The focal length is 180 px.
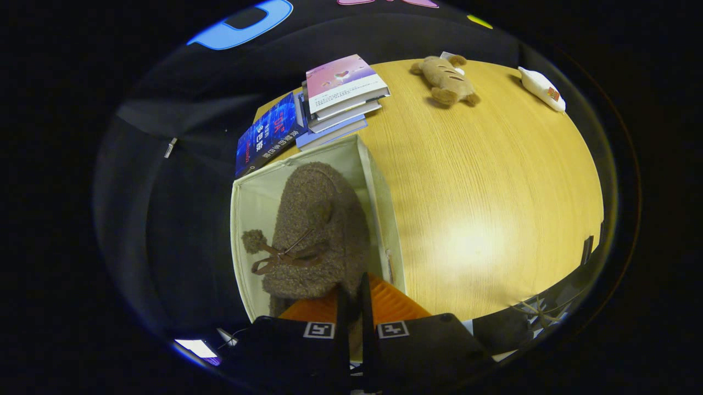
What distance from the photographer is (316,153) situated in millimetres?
188

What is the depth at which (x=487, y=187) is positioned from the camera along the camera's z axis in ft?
0.851

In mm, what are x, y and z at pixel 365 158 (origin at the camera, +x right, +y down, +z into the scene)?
(8, -51, 168)

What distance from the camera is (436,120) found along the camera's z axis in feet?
1.045

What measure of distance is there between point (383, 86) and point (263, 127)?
33.4 centimetres

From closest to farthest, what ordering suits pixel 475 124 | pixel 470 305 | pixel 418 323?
1. pixel 418 323
2. pixel 470 305
3. pixel 475 124

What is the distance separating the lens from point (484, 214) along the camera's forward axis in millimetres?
254

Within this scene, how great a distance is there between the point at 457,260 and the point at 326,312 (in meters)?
0.260

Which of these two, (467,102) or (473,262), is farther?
(467,102)

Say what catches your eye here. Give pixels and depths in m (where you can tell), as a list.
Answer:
- box (379, 186)
- counter (483, 181): 0.265 m
- fuzzy brown shoe (318, 230)

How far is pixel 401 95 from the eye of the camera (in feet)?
1.187

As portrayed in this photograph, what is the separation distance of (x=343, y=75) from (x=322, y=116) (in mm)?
137

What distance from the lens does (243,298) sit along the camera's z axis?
0.177m

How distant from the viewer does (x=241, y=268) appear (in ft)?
0.628

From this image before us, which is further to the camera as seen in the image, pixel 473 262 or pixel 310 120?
pixel 310 120

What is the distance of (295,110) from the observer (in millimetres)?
348

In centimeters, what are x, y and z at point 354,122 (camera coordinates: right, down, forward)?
(-0.5, -19.9, 34.5)

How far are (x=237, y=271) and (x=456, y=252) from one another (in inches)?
13.26
